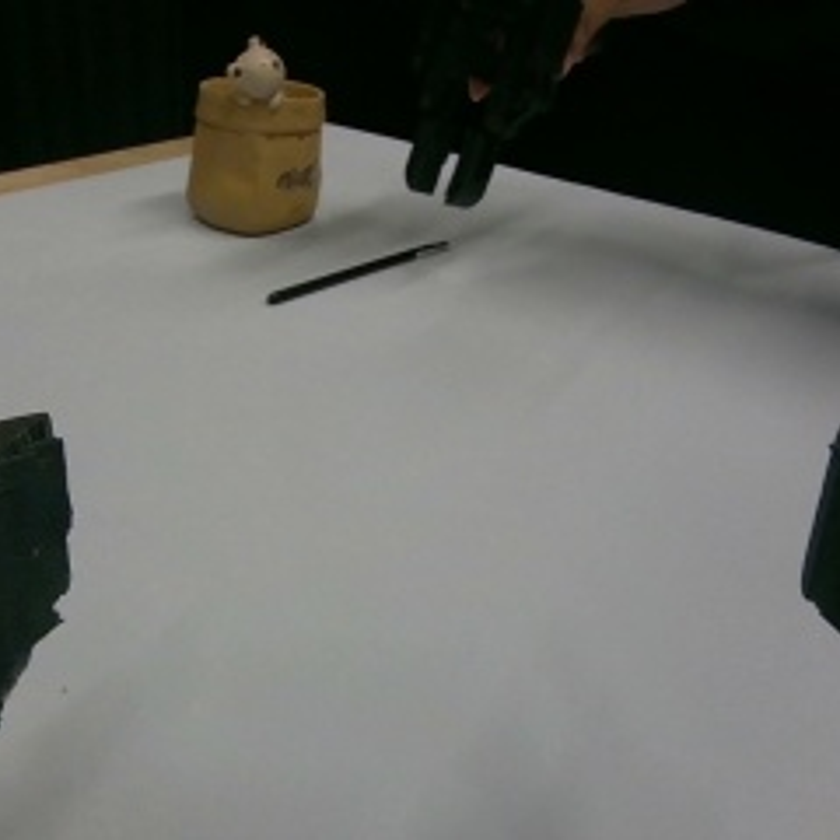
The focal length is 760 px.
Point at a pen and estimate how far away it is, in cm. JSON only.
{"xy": [418, 253], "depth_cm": 45.5}
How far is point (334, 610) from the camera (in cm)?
21.5
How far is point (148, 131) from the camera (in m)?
2.735
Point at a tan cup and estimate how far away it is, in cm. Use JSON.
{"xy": [257, 141], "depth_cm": 42.9}
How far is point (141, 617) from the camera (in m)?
0.205
